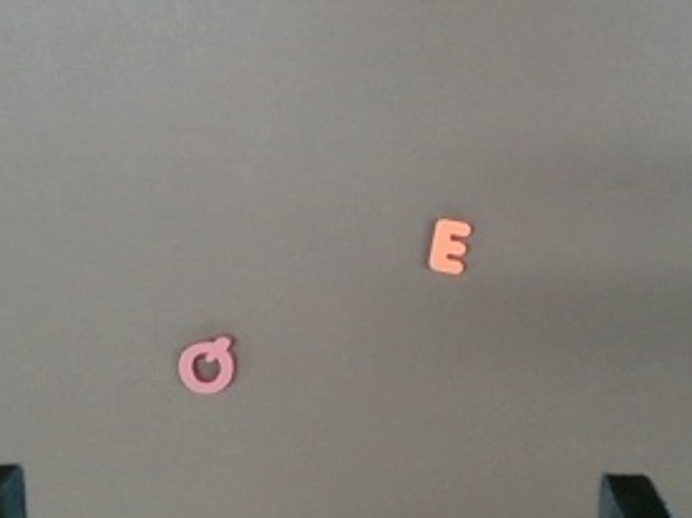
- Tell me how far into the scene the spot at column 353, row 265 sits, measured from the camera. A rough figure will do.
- 594 mm
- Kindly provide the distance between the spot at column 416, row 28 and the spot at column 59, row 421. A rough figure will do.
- 324 mm
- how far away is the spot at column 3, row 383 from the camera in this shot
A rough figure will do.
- 613 mm
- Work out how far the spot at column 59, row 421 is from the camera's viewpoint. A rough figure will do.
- 618 mm
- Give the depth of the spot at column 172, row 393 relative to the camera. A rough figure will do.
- 613 mm
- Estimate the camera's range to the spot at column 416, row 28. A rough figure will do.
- 564 mm
